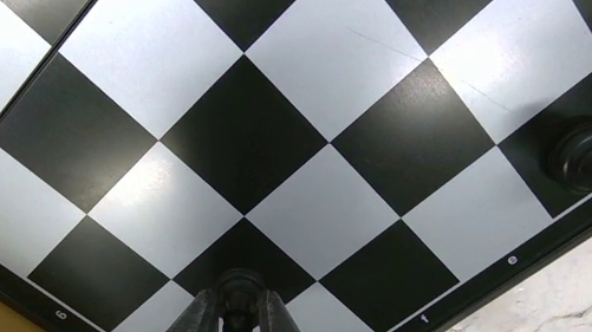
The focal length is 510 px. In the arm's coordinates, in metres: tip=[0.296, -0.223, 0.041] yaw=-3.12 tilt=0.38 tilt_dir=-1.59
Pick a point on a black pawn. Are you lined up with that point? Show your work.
Black pawn: pixel (239, 287)
Spot straight below the gripper: (238, 295)
Gap right in the picture ≈ 0.000 m
Gap up in the picture ≈ 0.003 m
Picture right, in the arm's axes = (cos(yaw), sin(yaw)) = (cos(-3.12), sin(-3.12)) = (-1.000, -0.022)
Picture up, in the arm's axes = (-sin(yaw), cos(yaw)) = (0.022, -1.000)
Move = gap right × picture right + gap up × picture up = 0.000 × (-1.000, -0.022) + 0.003 × (0.022, -1.000) = (0.000, -0.003) m
Target = tip + move = (0.296, -0.223) + (0.000, -0.003) = (0.296, -0.226) m
Distance to move = √(0.000² + (-0.003)²) = 0.003 m
Lined up (within 0.02 m)? 0.003 < 0.02, so yes
